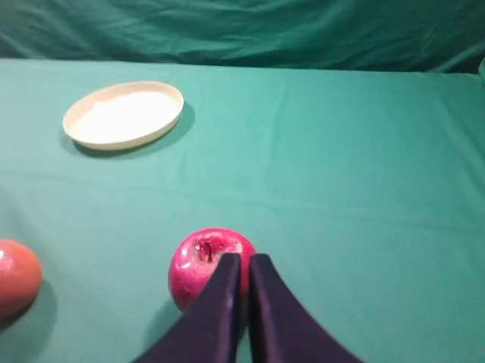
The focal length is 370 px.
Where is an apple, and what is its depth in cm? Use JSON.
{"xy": [203, 266], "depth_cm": 29.7}
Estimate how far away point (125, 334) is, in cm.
33.2
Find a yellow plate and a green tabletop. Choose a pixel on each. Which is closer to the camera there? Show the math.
Yellow plate: pixel (123, 113), depth ≈ 61.6 cm
Green tabletop: pixel (341, 190), depth ≈ 44.5 cm
Depths: 44.5 < 61.6
Closer: green tabletop
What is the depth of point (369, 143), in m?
0.508
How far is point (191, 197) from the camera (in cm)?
45.7
